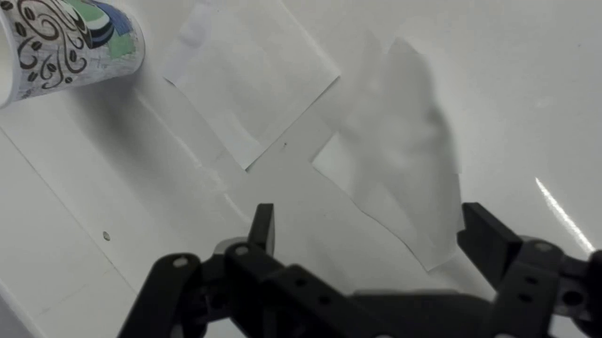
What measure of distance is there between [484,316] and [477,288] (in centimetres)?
20.2

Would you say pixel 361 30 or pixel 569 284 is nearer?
pixel 569 284

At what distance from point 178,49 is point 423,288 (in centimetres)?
29.1

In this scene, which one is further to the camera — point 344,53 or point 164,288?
point 344,53

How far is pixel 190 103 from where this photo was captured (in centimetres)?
32.1

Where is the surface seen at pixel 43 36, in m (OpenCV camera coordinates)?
(-0.177, -0.092, 0.235)

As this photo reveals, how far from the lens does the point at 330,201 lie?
0.290m

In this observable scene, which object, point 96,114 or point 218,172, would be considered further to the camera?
point 96,114

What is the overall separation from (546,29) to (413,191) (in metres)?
0.126

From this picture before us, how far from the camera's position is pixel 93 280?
442mm

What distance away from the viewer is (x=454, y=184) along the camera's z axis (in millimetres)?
243

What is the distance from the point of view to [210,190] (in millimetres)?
347

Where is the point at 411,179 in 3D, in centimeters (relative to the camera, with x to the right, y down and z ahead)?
(8.0, 0.6, 25.5)

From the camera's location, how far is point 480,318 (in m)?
0.086

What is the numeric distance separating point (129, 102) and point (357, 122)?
242 mm

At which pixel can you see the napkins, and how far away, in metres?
(249, 80), 0.286 metres

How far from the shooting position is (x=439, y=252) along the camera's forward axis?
10.38 inches

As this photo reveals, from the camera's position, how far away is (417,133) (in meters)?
0.243
